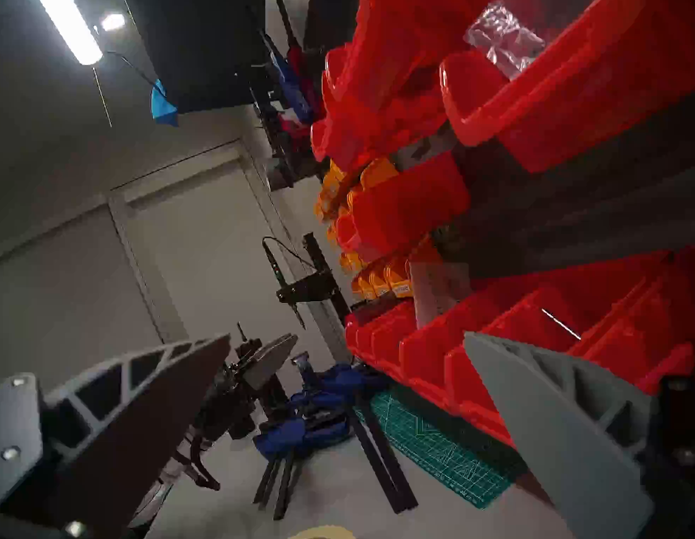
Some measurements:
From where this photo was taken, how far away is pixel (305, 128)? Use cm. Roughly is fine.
68 cm
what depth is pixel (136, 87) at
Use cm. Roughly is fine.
230 cm
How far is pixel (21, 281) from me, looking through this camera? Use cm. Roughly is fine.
208 cm
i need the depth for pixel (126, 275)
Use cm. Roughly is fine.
227 cm
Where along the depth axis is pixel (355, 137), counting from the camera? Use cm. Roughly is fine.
31 cm
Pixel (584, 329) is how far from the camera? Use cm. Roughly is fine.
27 cm
